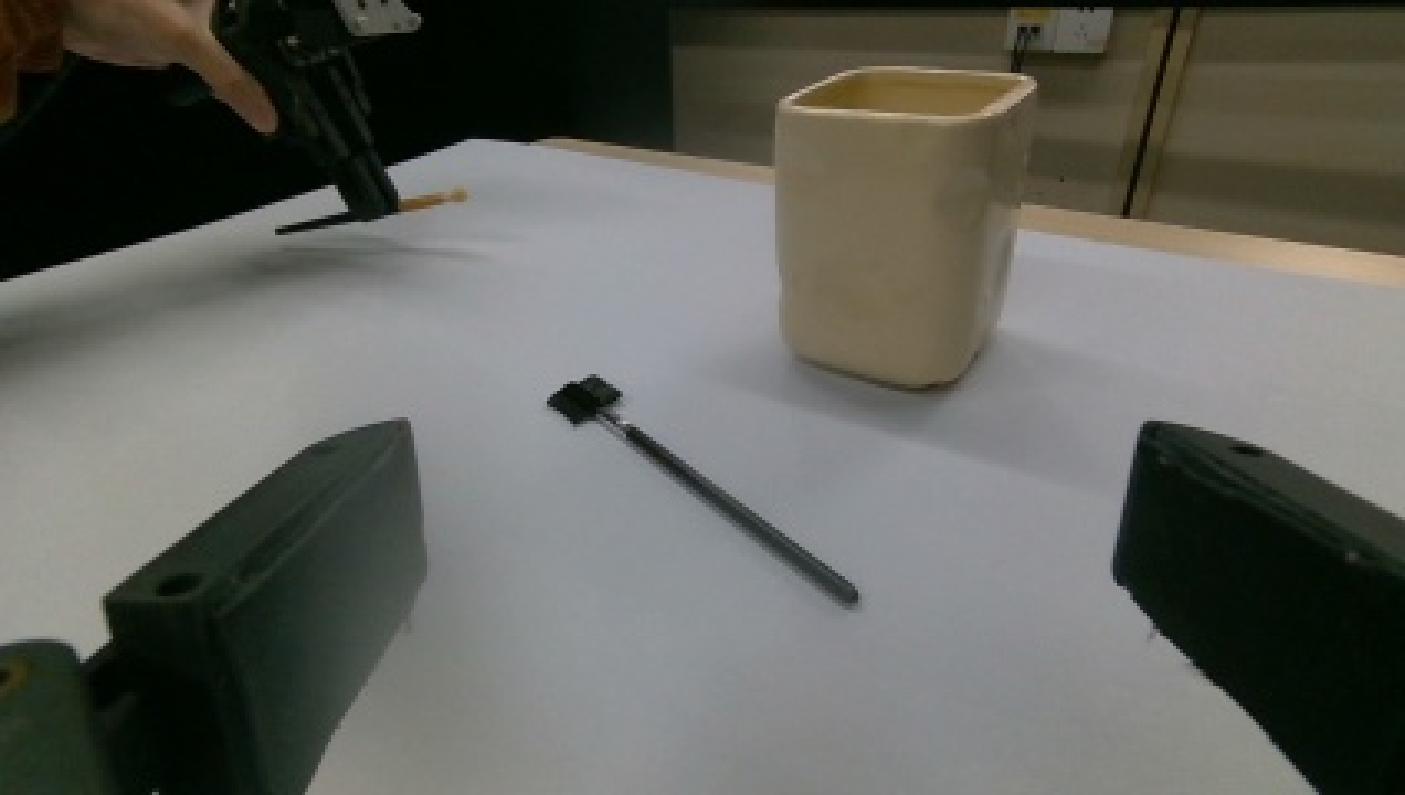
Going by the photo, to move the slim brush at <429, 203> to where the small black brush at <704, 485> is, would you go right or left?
right
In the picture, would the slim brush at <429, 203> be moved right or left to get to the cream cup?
right
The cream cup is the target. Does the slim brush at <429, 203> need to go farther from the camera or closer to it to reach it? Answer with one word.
closer
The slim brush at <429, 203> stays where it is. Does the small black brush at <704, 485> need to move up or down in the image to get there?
up
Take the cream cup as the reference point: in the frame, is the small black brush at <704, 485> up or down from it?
down
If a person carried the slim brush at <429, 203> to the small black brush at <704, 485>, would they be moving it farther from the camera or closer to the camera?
closer
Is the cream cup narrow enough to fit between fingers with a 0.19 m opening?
yes
